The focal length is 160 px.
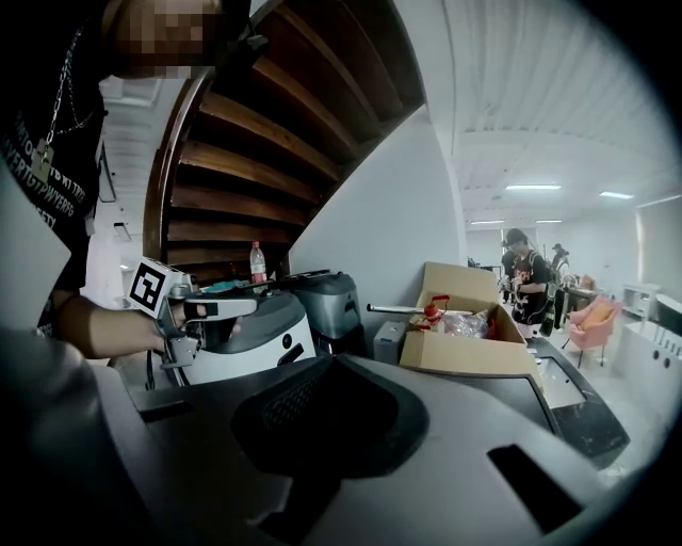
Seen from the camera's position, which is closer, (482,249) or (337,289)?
(337,289)

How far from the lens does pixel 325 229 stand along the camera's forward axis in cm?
156.8

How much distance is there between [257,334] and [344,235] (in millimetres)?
1230

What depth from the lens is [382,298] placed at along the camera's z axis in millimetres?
1417

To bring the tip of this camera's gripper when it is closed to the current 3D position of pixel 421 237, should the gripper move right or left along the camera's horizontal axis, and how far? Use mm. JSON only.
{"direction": "right", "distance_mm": 685}

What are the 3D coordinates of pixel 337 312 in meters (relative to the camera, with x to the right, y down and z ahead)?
(-0.002, 0.240, 1.043)

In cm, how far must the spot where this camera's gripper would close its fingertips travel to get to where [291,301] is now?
54.8

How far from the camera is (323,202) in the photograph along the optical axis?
4.856 ft

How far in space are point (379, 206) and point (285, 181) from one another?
0.80m

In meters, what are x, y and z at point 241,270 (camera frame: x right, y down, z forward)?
(-0.987, -0.064, 1.510)

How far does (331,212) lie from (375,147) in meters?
0.72

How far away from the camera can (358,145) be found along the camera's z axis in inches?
46.80

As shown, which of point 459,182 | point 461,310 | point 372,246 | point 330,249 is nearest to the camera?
point 461,310

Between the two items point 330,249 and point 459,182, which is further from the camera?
point 459,182

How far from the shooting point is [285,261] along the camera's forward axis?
6.447 feet

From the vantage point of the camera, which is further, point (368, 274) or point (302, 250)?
point (302, 250)

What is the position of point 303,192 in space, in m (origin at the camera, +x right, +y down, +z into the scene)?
(-0.295, -0.724, 1.276)

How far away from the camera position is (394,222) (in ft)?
4.16

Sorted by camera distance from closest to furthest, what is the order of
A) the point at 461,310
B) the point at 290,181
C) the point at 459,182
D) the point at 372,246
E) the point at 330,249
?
the point at 461,310 < the point at 290,181 < the point at 372,246 < the point at 330,249 < the point at 459,182

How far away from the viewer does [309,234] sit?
5.458ft

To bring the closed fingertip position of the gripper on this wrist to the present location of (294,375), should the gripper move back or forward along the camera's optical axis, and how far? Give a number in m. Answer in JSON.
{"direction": "back", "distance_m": 0.026}

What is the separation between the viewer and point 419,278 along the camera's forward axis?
4.095 feet

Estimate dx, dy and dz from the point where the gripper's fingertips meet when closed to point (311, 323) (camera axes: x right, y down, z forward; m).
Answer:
(-0.163, 0.257, 0.921)

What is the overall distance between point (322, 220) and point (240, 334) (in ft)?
4.53

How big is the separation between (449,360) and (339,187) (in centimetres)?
152.4

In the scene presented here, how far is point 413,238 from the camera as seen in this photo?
1.22m

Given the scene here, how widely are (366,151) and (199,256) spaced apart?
1.69m
